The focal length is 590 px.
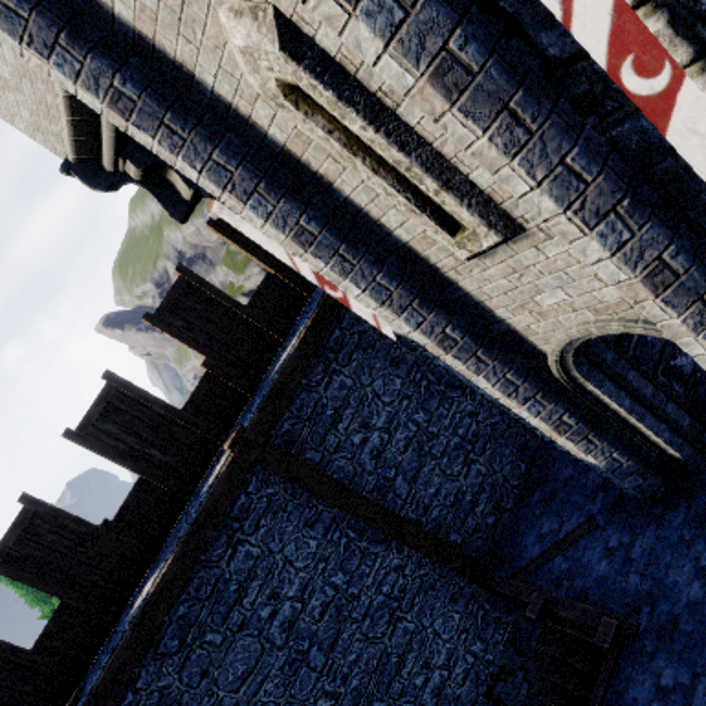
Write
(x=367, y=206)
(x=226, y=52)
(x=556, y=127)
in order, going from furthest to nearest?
1. (x=367, y=206)
2. (x=226, y=52)
3. (x=556, y=127)

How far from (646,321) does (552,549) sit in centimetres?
506

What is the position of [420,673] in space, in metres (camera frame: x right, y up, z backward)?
(1.15, -5.45, -9.30)

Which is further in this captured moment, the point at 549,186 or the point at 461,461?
the point at 461,461

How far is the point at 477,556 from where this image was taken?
10.0 m

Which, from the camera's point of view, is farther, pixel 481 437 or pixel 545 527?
pixel 481 437

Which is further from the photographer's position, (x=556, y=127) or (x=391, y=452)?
(x=391, y=452)

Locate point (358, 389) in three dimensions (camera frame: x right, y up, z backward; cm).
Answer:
(13, -65, -966)

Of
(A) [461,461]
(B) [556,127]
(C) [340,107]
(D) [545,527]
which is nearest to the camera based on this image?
(B) [556,127]

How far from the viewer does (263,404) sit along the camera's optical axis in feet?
29.3

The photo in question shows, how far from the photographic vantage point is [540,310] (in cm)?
607

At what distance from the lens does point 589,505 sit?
8.80 m

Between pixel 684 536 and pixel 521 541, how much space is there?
311 centimetres

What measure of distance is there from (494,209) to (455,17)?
71.1 inches

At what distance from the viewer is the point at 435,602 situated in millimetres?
9588

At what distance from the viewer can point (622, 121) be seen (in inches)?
150

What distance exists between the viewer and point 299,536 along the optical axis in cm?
894

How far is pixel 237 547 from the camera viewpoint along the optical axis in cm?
859

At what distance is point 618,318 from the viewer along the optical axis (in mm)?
5429

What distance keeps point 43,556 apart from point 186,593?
7.04 feet

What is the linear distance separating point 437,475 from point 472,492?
781 millimetres

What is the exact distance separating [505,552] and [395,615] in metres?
2.23

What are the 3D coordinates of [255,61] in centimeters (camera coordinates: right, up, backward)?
(-71, 220, -490)
